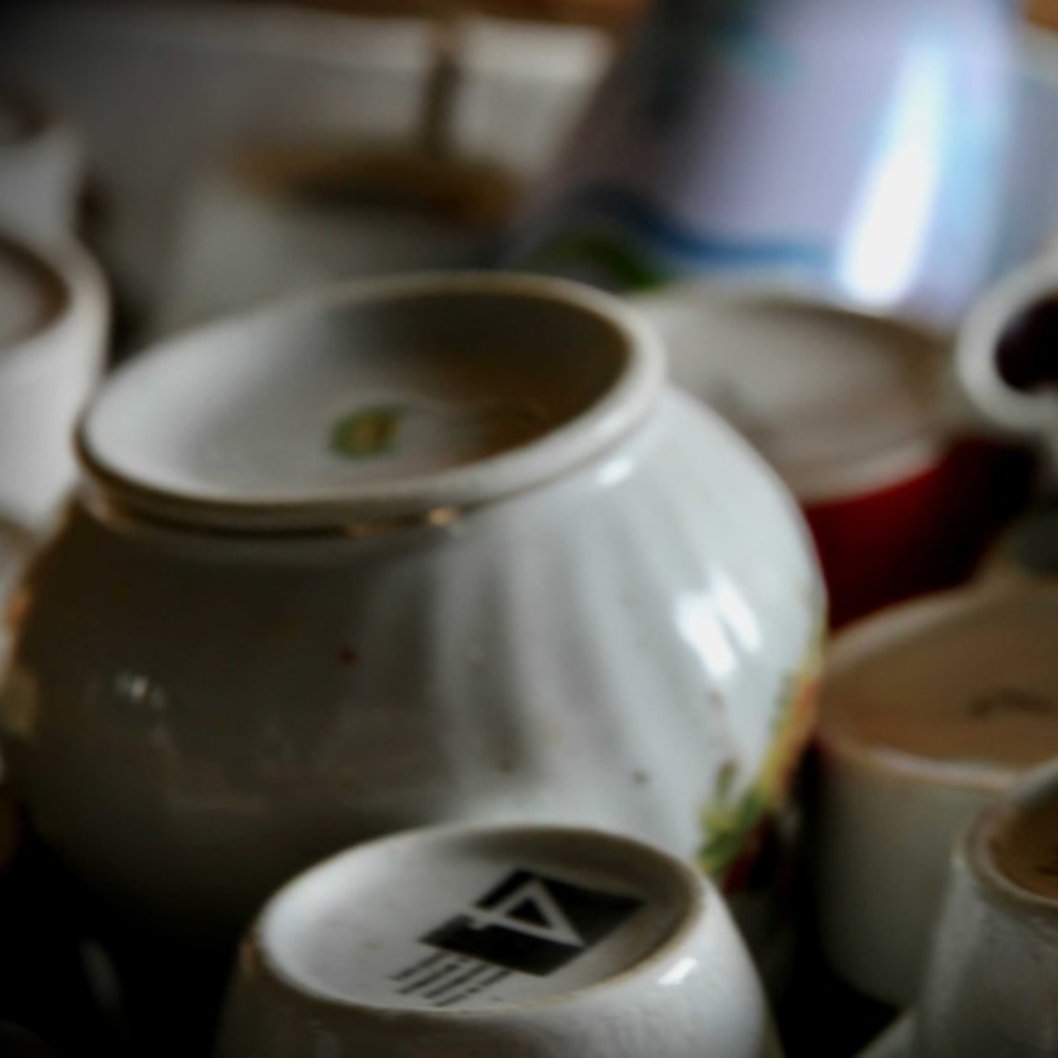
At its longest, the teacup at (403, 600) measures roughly 103 mm.
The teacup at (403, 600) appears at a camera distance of 358 mm.
